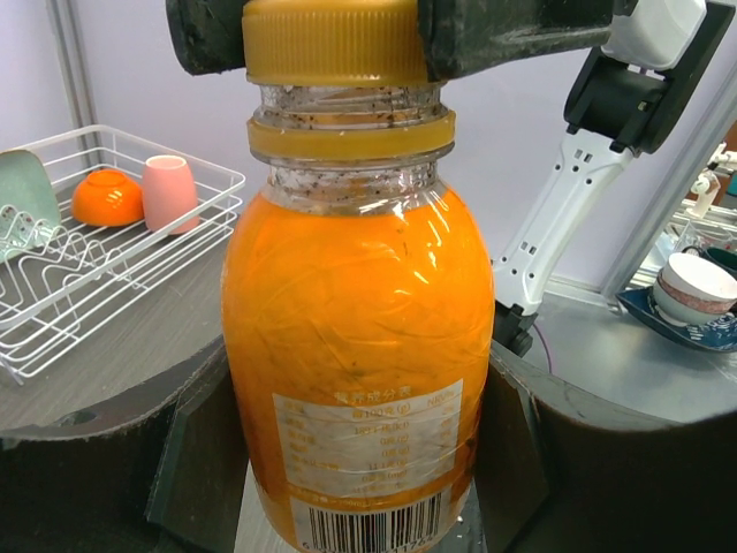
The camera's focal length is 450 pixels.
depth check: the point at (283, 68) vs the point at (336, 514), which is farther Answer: The point at (336, 514) is further.
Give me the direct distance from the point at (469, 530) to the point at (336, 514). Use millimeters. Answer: They're about 404 mm apart.
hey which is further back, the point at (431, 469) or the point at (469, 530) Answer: The point at (469, 530) is the farther one.
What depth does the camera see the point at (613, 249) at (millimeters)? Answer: Close to 781 mm.
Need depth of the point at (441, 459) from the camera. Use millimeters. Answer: About 103 mm.
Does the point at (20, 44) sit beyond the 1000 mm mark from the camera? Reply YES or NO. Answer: NO
